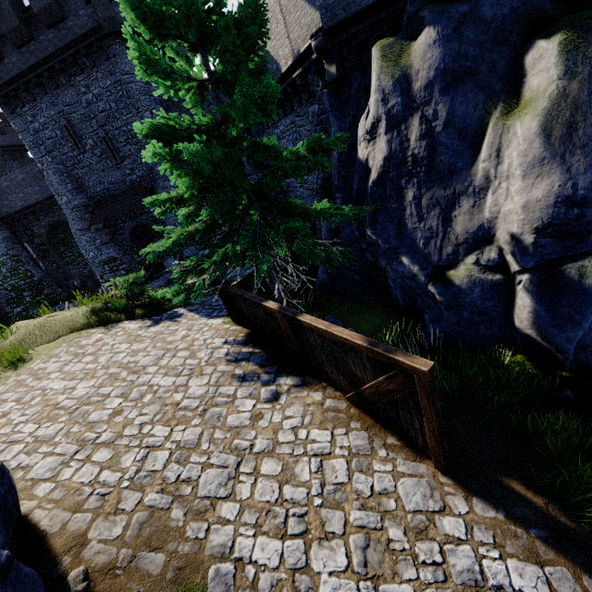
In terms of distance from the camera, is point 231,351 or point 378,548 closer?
point 378,548

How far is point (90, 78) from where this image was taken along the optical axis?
58.9 feet

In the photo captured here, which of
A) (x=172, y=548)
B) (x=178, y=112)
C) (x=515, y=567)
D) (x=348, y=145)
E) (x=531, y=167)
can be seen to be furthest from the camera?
(x=178, y=112)

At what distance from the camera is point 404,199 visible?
25.9 ft

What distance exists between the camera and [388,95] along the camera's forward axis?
7.73 meters

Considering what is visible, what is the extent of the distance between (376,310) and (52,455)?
353 inches

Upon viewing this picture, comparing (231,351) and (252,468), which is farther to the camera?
(231,351)

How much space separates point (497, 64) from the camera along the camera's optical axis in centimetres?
648

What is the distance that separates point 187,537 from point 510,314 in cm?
744

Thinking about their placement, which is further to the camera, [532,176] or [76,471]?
[532,176]

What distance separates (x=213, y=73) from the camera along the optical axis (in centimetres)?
709

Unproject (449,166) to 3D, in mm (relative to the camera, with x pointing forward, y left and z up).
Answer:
(7137, -3691, 3111)

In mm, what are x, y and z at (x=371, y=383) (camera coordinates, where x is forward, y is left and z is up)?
(4398, -1120, -1299)

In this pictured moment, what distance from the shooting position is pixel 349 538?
359 cm

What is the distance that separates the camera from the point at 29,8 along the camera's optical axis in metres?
16.3

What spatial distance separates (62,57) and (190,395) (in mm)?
22605

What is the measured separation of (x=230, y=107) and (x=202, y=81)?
65.9 inches

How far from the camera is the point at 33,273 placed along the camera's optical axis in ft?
89.1

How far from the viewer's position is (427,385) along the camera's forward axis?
332 centimetres

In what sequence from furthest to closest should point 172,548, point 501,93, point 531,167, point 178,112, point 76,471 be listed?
point 178,112, point 501,93, point 531,167, point 76,471, point 172,548

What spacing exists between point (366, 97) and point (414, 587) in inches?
455

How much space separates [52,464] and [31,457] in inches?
21.7

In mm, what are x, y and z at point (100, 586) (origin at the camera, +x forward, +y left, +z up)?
(3344, 2210, -3286)
